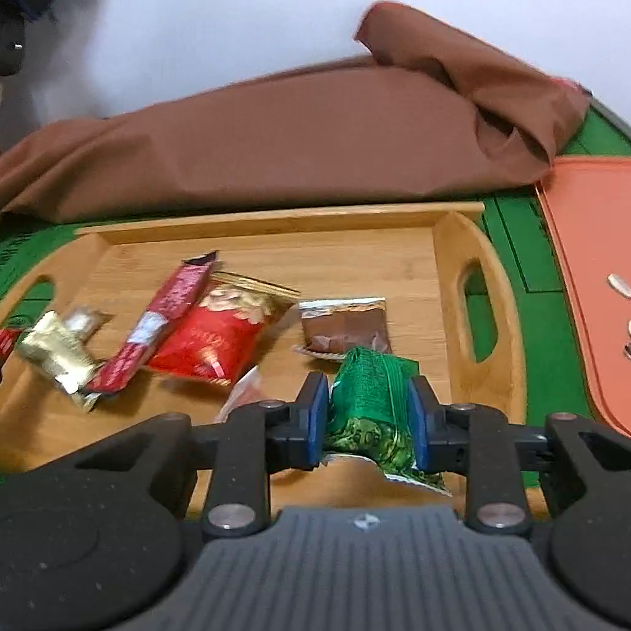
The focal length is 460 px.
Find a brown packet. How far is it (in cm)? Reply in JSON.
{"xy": [345, 327], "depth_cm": 26.1}
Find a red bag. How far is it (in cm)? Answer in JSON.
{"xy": [219, 336], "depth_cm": 24.2}
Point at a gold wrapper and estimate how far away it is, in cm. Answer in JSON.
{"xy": [59, 355], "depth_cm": 25.5}
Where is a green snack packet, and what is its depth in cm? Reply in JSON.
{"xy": [374, 405], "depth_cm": 13.2}
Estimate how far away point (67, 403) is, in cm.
24.4
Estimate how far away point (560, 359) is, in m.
0.265
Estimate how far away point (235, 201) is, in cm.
43.5
